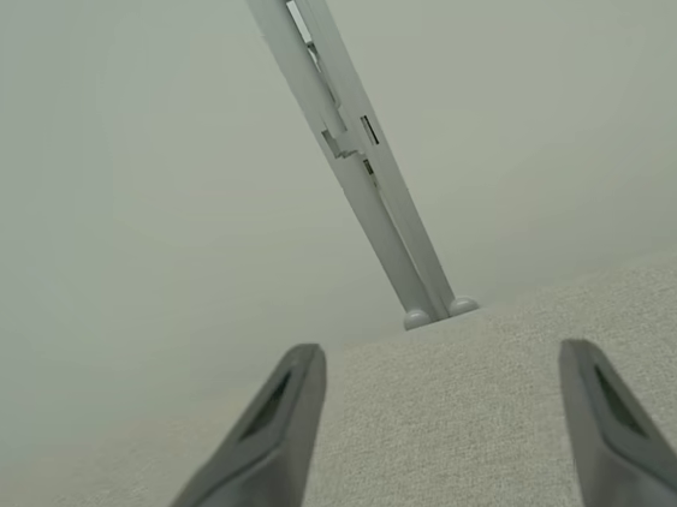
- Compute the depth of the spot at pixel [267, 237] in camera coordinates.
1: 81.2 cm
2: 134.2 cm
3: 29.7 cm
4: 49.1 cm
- 1
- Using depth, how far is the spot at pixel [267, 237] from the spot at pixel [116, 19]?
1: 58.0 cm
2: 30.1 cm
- 2
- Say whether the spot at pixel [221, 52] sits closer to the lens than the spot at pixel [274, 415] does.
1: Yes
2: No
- 2
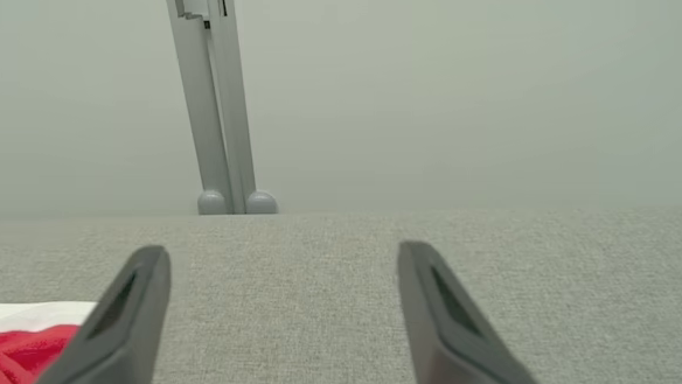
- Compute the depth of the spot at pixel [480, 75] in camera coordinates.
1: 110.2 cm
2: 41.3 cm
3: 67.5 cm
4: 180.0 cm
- 3
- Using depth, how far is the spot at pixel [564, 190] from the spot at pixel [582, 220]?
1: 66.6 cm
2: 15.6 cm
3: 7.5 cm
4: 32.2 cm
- 4
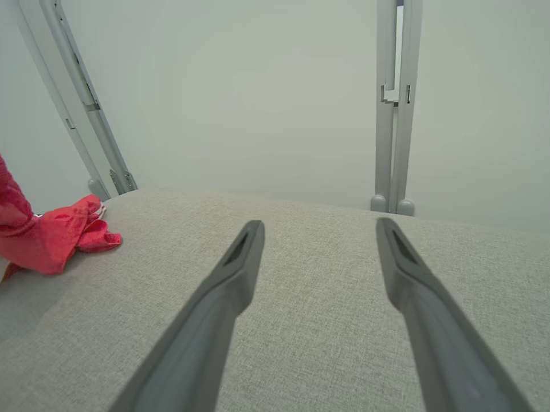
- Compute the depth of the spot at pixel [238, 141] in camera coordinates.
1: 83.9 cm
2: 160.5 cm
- 1
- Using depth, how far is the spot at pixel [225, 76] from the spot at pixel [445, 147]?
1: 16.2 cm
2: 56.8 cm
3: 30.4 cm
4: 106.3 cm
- 2
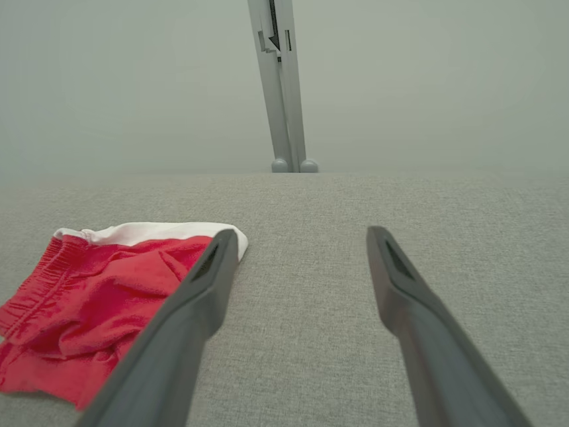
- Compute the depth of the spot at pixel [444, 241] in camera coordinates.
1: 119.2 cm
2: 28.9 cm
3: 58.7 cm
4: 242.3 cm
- 2
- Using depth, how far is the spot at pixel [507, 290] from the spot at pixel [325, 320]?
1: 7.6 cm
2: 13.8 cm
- 2
